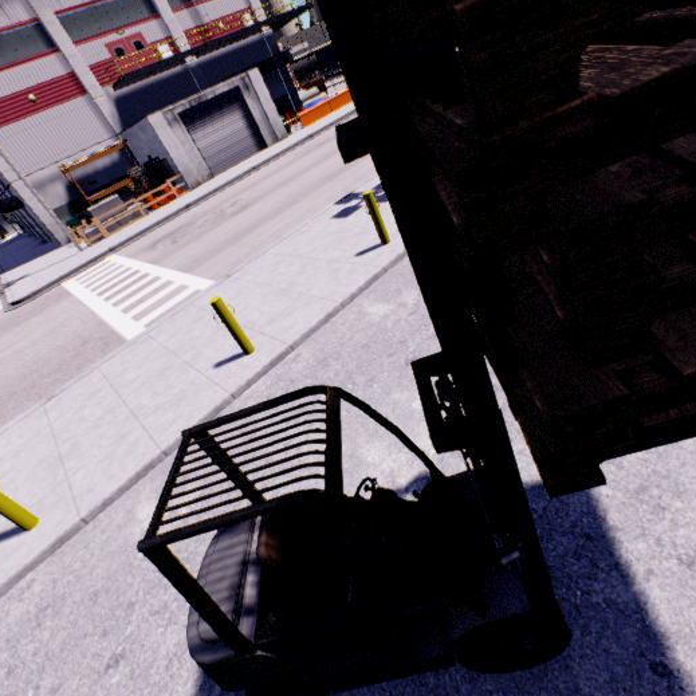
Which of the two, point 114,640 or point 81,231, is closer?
point 114,640

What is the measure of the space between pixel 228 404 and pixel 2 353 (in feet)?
45.4

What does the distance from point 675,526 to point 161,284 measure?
599 inches

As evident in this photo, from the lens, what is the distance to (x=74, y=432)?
8318mm

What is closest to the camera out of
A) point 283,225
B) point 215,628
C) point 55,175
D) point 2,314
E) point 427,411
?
point 427,411

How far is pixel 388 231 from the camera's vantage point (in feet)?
32.9

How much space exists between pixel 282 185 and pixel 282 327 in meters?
14.4

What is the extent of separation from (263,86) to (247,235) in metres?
21.5

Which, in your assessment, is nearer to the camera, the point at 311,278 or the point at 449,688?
the point at 449,688

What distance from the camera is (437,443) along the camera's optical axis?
2.04 m

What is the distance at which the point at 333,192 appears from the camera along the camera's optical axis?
15.9 metres

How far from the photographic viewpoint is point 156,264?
58.2ft

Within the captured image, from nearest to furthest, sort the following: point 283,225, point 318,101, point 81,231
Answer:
1. point 283,225
2. point 81,231
3. point 318,101

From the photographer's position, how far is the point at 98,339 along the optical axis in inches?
512

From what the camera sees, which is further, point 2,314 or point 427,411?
point 2,314

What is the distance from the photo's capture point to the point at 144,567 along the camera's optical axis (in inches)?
205

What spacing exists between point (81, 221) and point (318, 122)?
62.9 feet

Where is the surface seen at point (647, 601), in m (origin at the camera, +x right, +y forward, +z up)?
(2.14, 3.01, -1.81)

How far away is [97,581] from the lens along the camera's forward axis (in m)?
5.35

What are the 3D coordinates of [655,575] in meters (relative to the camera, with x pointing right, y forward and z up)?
(2.27, 3.10, -1.68)

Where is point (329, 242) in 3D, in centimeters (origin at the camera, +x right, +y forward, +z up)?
(-47, 1104, 274)

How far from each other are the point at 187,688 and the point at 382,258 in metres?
7.37

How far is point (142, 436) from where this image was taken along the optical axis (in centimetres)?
723
